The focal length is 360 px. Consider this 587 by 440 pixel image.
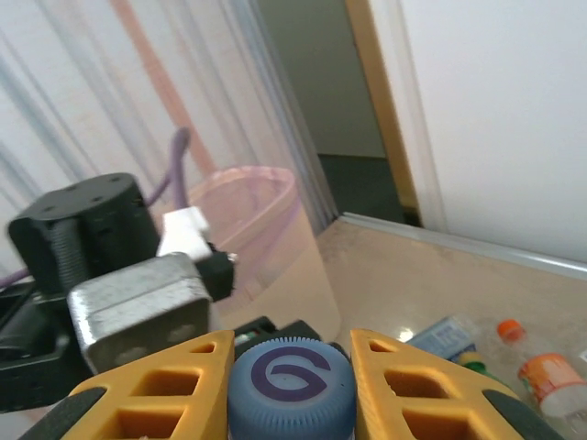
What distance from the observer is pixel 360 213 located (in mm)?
2449

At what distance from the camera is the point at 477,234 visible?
31.04 inches

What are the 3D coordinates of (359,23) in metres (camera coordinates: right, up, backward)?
(0.133, 0.377, -0.696)

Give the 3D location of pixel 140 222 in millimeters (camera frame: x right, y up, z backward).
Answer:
(-84, -3, -202)

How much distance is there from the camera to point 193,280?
0.419 feet

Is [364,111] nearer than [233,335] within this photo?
No

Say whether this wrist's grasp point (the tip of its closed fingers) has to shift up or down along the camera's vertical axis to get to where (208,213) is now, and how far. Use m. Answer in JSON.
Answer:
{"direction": "up", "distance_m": 0.043}

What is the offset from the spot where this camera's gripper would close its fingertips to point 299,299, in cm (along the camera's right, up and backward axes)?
(1.2, -9.1, -45.8)

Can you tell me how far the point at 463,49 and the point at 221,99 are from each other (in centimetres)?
47.9

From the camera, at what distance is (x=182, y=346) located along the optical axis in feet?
0.263

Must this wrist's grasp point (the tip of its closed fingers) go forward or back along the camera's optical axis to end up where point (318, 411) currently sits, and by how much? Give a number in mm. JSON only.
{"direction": "back", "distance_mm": 24}

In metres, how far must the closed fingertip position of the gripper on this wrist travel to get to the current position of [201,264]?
0.061

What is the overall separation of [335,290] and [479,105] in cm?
43.4

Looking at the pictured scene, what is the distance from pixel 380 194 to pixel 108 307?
99.82 inches

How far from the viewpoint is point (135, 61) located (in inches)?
26.49

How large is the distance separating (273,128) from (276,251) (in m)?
0.457

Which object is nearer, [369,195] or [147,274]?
[147,274]

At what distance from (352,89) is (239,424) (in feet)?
9.499

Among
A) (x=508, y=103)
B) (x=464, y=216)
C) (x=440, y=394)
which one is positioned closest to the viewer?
(x=440, y=394)

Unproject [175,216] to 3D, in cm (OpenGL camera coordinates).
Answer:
(-5.1, 0.0, -15.9)

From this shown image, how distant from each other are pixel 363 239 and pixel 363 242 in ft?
0.040

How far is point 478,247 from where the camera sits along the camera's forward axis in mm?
693

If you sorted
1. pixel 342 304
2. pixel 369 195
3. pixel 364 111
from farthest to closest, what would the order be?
1. pixel 364 111
2. pixel 369 195
3. pixel 342 304

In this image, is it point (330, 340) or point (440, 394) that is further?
point (330, 340)

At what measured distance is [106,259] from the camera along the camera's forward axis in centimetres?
19.4

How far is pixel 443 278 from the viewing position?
2.170 ft

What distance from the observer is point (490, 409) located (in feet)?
0.187
